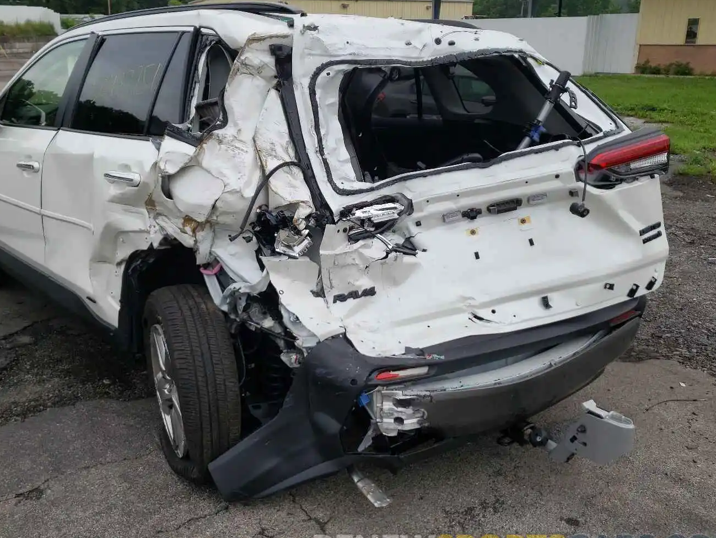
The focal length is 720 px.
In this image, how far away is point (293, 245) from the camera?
2594mm

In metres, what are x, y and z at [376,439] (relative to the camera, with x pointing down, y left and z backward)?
(0.61, -0.07, -2.63)

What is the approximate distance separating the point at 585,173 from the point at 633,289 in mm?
534

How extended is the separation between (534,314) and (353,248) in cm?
77

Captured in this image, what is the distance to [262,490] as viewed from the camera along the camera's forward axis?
9.06ft

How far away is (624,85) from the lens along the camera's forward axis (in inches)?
856

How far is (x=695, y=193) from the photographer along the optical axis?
8183 mm

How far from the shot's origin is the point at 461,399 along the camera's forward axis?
248 centimetres

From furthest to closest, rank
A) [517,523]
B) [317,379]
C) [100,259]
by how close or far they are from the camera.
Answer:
[100,259]
[517,523]
[317,379]

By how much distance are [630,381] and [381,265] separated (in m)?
2.11

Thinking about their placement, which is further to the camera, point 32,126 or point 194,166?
point 32,126

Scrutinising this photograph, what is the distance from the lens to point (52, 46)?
13.7ft

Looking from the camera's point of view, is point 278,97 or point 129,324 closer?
point 278,97

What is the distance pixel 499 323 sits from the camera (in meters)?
2.69

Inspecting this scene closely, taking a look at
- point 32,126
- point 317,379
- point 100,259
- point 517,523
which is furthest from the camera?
point 32,126

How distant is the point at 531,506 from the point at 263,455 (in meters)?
1.12

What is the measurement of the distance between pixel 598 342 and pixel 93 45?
2925mm

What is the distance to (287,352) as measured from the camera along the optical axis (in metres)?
2.62

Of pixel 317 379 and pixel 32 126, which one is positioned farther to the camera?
pixel 32 126

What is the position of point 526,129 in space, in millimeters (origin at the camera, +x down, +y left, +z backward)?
(-684, -825, -3593)

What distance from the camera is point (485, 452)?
11.1 feet

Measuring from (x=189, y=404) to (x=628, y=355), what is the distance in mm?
2718

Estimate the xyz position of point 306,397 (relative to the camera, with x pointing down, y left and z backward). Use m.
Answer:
(0.45, 0.18, -2.53)
